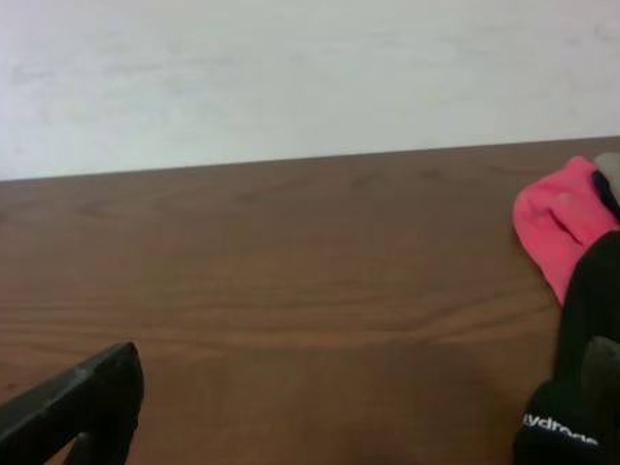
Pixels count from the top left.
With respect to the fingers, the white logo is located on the right.
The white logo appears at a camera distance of 25 cm.
